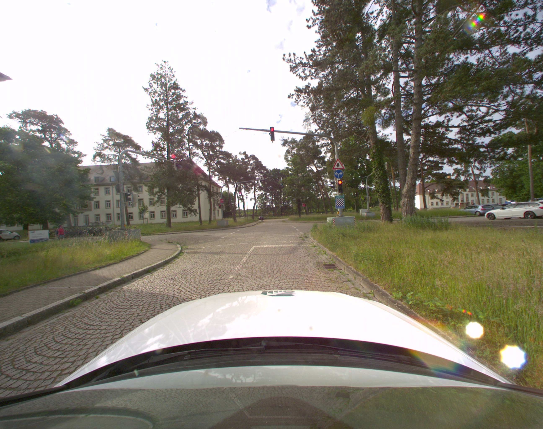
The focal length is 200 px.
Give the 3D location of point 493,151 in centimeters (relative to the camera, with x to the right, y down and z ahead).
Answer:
(1331, -368, 1238)

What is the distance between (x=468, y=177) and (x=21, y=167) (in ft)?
358

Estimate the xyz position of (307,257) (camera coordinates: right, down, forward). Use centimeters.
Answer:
(113, 153, 712)

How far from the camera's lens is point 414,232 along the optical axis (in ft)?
29.2

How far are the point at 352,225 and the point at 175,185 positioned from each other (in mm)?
23831

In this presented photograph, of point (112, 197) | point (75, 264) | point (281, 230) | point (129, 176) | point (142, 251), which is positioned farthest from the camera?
point (112, 197)

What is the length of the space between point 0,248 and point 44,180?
13.3 meters

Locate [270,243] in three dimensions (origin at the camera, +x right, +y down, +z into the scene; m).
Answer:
(-0.24, 1.59, 10.84)

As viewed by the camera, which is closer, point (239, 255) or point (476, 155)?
point (239, 255)

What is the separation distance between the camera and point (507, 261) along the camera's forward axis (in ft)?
9.90

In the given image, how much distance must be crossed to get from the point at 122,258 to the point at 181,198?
18.9 meters

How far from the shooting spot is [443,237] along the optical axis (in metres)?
7.01

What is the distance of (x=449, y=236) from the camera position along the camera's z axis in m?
7.08

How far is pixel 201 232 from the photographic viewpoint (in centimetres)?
2230

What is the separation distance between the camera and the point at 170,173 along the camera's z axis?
86.0ft

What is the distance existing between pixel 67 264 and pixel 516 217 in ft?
95.8

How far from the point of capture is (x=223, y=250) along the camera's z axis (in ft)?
31.0

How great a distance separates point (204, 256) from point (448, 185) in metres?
40.7

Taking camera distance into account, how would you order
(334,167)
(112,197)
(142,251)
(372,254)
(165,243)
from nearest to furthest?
(372,254) < (142,251) < (334,167) < (165,243) < (112,197)

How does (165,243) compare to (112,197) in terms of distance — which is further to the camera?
(112,197)

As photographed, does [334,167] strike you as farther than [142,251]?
Yes

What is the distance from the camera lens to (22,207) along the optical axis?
857 inches

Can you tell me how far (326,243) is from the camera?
28.9 ft
